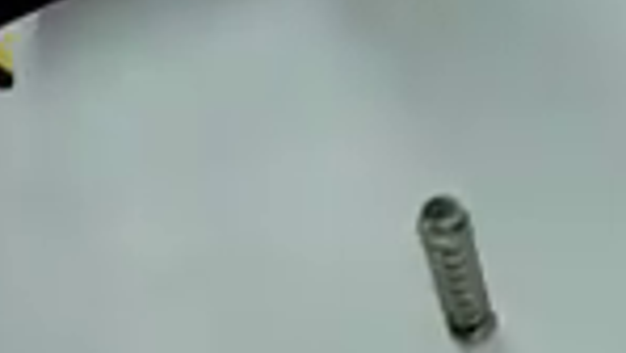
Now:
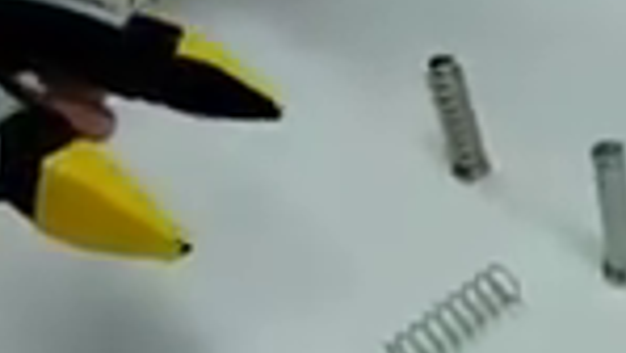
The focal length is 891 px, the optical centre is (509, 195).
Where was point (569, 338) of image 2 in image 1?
out of view
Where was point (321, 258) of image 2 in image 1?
out of view
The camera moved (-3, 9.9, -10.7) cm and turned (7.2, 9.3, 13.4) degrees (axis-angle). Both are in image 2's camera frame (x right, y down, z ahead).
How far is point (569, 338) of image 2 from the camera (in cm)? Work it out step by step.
In image 1: out of view, so can't triangulate
Estimated depth ≈ 31.3 cm
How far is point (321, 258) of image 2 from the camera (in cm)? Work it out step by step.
In image 1: out of view, so can't triangulate
Estimated depth ≈ 37.0 cm
